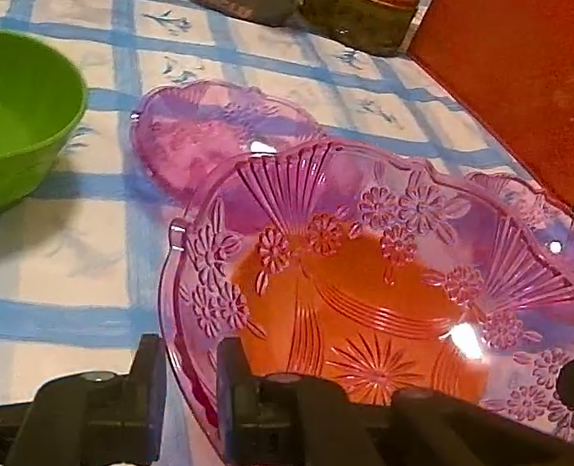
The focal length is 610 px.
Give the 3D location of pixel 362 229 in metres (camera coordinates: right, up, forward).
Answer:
(0.030, 0.001, 0.247)

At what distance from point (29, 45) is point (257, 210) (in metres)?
0.27

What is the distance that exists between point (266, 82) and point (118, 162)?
228 mm

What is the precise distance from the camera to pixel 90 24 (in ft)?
1.93

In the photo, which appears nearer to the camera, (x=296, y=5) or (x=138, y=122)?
(x=138, y=122)

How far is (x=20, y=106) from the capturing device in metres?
0.40

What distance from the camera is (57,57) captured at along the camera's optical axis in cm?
38.9

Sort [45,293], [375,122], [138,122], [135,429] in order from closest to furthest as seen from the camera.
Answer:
[135,429] < [45,293] < [138,122] < [375,122]

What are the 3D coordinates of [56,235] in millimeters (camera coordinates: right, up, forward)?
(-149, -2, 380)

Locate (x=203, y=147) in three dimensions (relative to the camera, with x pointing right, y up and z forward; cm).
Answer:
(-6.7, 7.0, 49.0)

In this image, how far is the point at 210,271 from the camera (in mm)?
196

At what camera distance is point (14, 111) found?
400 mm

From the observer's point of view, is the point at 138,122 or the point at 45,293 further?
the point at 138,122

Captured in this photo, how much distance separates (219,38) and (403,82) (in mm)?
241

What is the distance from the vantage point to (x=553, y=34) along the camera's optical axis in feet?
2.09

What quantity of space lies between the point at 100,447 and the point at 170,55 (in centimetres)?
55.2

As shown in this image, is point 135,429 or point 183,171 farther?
point 183,171

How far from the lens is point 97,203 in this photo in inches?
16.19

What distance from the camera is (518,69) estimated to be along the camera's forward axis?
2.256ft

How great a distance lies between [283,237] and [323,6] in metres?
0.62

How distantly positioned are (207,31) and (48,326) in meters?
0.44

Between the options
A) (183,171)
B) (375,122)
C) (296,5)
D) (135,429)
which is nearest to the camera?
(135,429)

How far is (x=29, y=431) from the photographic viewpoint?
0.259 feet
